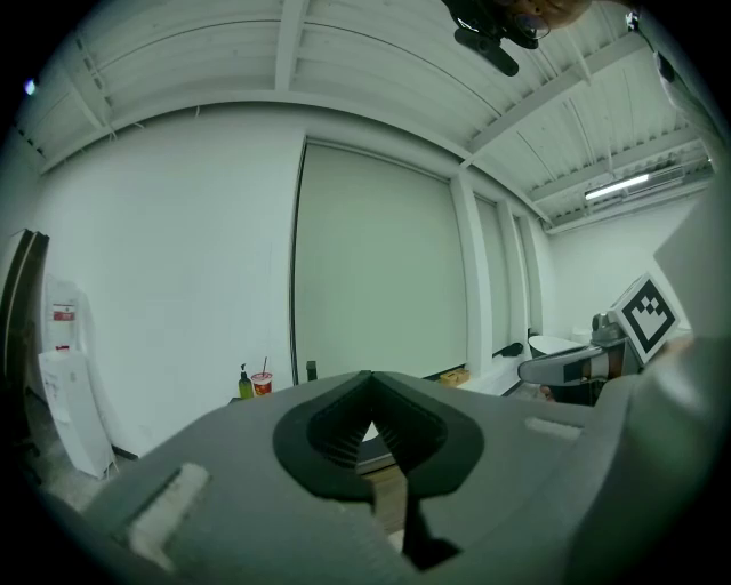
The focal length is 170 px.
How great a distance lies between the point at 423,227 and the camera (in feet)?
4.478

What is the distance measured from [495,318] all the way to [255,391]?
2192 mm

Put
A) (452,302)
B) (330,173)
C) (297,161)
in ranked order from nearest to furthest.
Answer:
(297,161), (330,173), (452,302)

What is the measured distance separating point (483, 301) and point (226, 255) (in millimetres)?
1905

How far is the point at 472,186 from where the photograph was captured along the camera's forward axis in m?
1.716

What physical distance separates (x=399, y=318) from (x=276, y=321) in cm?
77.7

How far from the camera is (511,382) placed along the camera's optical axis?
1461 millimetres

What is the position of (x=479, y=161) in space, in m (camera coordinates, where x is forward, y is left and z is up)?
(1.420, -1.235, 1.409)

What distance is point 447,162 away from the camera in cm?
139.8

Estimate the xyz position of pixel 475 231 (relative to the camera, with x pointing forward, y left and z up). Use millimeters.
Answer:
(1461, -1063, 569)

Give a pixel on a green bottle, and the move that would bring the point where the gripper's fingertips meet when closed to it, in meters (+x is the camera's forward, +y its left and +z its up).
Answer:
[244, 386], offset (0.438, 0.495, -0.336)

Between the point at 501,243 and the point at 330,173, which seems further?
the point at 501,243

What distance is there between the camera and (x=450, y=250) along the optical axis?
145.5 cm

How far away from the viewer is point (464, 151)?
4.285ft

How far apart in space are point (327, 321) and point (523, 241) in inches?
127.53

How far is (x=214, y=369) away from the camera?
2.098ft

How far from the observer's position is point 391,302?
3.830 ft

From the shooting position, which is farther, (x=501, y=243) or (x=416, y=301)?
(x=501, y=243)

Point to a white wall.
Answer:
[171,264]
